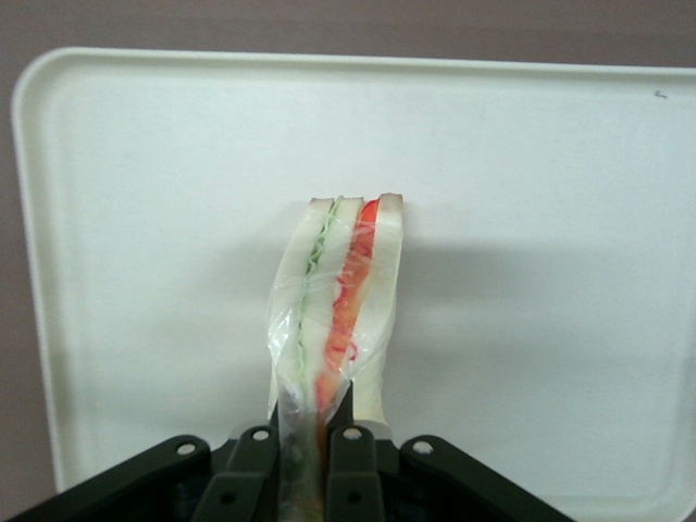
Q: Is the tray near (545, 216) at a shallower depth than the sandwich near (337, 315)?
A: No.
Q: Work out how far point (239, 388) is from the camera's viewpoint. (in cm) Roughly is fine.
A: 24 centimeters.
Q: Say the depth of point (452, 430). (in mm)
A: 249 millimeters.
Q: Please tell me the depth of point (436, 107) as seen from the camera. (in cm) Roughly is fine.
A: 22 centimeters.
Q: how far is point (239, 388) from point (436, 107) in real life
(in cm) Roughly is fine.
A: 19 centimeters.
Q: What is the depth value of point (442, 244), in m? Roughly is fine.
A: 0.23 meters.
